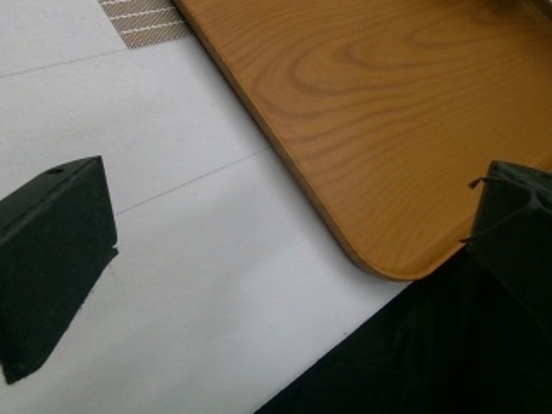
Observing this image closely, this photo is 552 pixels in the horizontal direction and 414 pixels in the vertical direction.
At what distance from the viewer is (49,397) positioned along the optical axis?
0.136 m

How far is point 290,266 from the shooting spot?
0.190 m

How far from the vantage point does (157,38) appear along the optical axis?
0.225m

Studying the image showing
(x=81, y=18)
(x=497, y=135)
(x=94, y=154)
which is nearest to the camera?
(x=94, y=154)

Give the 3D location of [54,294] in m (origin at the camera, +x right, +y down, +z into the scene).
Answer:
(-0.042, 0.016, 0.069)

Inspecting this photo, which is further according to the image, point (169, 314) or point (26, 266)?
point (169, 314)

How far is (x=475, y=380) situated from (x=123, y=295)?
0.213 meters

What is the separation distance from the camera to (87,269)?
0.260 feet

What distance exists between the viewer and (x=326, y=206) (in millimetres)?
201

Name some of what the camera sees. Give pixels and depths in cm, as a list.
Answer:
- white table cover (161, 285): 16.5 cm

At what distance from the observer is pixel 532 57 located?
34.9 centimetres

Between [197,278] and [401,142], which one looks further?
[401,142]

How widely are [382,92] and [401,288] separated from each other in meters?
0.137

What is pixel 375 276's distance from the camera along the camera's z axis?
0.665 feet

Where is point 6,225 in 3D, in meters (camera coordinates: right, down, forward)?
(-0.044, 0.003, 0.059)

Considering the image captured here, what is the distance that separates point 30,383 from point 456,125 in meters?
0.290

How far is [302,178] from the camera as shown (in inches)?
8.04
